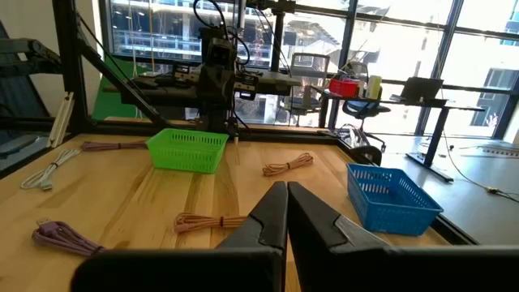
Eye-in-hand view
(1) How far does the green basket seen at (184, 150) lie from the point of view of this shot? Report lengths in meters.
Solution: It's 0.53m away.
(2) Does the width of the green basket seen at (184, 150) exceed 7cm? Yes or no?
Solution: Yes.
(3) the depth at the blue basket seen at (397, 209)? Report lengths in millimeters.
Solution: 382mm or so.
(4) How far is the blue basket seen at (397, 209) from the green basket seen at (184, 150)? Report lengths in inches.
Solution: It comes to 15in.
